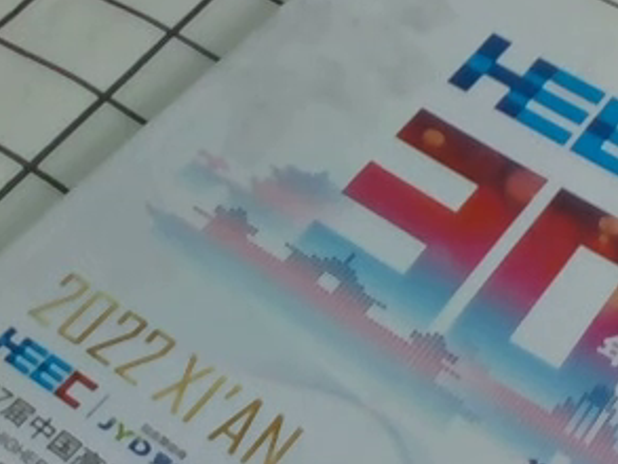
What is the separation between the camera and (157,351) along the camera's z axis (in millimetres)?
352

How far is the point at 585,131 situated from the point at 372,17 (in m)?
0.083

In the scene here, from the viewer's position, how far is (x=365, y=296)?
376 mm

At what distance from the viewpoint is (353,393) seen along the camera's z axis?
1.161ft

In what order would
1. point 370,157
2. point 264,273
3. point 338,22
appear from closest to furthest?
point 264,273, point 370,157, point 338,22

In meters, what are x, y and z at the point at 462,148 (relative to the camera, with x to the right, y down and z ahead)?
(0.049, -0.026, 0.421)

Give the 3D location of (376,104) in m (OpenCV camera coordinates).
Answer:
(0.022, -0.041, 0.427)

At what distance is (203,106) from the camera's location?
414 millimetres

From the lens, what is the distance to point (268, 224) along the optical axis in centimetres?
38.7

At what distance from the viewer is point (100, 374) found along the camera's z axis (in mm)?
344

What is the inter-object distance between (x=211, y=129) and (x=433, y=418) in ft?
0.393

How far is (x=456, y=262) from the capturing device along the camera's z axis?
1.280ft

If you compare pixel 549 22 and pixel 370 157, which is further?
pixel 549 22

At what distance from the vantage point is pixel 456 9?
18.33 inches

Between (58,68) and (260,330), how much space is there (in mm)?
128

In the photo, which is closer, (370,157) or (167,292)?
(167,292)

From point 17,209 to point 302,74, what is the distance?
0.348ft

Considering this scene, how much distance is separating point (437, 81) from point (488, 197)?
2.03 inches

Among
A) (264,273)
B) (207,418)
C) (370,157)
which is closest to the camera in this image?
(207,418)

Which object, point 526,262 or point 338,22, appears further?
point 338,22

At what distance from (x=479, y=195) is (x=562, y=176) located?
0.100ft

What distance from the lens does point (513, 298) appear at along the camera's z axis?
0.385m

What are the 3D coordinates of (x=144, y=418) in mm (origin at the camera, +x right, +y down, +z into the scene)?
(-44, 50, 338)
